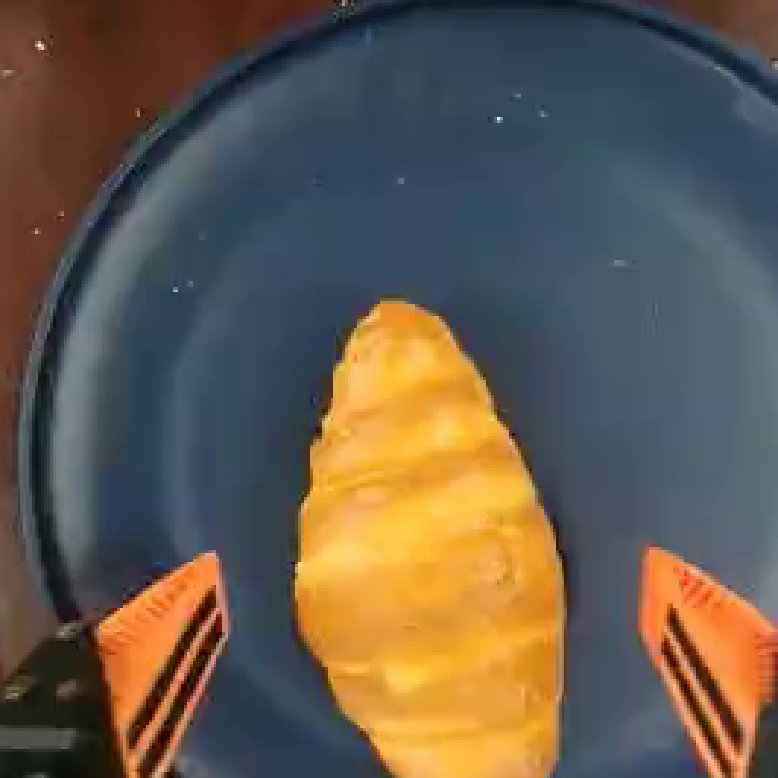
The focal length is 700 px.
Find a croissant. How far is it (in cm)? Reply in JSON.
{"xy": [425, 583], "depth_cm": 16.2}
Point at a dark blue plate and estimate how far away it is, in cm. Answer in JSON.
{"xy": [685, 291], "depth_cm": 20.0}
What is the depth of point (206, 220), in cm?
19.6
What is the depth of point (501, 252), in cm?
20.1
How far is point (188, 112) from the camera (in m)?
0.188
